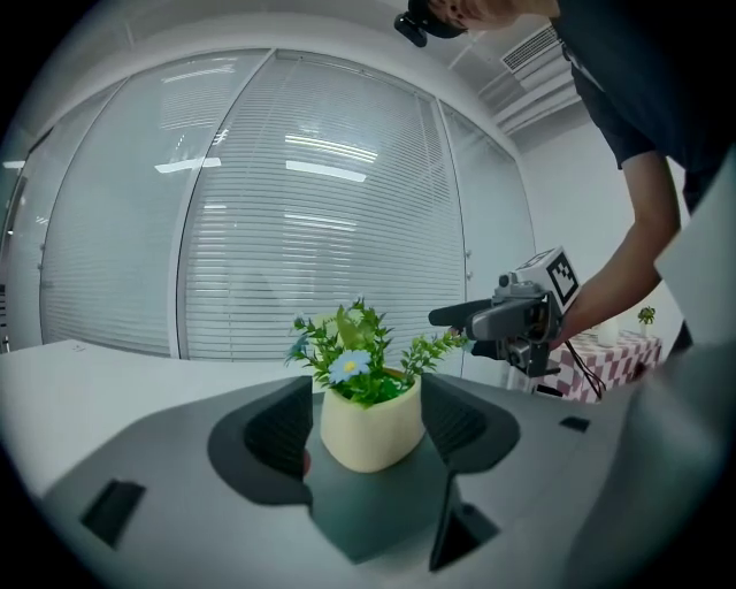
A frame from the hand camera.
Judging from the image, how far is pixel x=405, y=339 from pixel x=473, y=264 (centimeters)? Round it. Just the number.
=> 42
What's the distance to pixel x=211, y=253 from the camera position (centimeters)? Round it. Just the number.
=> 34
How far away from the viewer does pixel x=405, y=339 sit (centimeters)? Round it. Just the number.
=> 52
Is pixel x=436, y=213 at less than 100 cm from the camera? (yes/no)
=> Yes.
What is the depth value of pixel x=473, y=264 (centimeters)? Round it. Just the number.
=> 62
In this picture, how far from the camera is pixel x=235, y=258 (centimeters)? Round it. Just the number.
=> 37
Give the depth of pixel x=278, y=231 relative to the camera. Measure in centimeters. Round it. Just the number.
=> 41
Now find how far pixel x=278, y=231 is from pixel x=436, y=213. Measure in centimeters. Round it. Just the number.
=> 52
